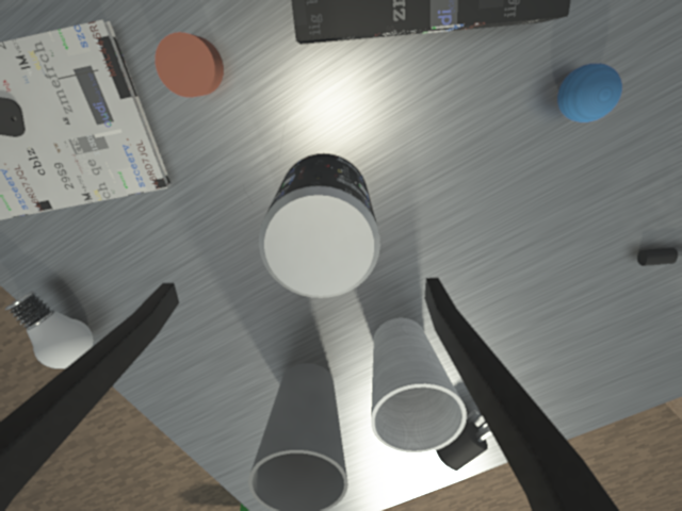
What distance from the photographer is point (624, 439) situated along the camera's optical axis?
1.556m

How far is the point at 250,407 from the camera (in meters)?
0.438

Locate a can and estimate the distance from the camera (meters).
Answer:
[321, 228], 0.231 meters

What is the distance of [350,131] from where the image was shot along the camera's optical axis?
31.4 centimetres

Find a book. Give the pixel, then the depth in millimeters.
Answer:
[74, 124], 300 millimeters

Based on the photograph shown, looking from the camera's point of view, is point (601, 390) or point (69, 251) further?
point (601, 390)

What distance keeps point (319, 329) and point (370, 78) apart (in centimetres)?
23.4

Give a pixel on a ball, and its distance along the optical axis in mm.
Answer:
(589,93), 269 mm

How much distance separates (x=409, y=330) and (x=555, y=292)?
0.147 meters

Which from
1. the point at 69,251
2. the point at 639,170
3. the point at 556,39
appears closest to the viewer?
the point at 556,39

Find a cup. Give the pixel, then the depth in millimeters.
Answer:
[413, 408], 356 millimeters

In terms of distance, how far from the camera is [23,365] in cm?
136.9

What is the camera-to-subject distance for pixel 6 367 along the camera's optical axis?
1372 millimetres

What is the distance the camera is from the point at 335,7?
24.8cm

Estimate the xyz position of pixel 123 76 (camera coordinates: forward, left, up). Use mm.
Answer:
(286, 158, 130)

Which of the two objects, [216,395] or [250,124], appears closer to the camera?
[250,124]

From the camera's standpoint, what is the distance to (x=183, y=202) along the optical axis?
1.107 ft

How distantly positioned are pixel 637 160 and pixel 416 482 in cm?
42.9

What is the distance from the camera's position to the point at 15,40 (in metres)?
0.276

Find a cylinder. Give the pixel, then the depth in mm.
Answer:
(189, 64), 271 mm

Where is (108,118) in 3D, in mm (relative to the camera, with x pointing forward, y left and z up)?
(298, 176, 104)

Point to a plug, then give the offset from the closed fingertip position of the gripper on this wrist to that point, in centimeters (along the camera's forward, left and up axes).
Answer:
(660, 257), offset (19.8, -30.0, 1.2)

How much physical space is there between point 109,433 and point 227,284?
5.025ft
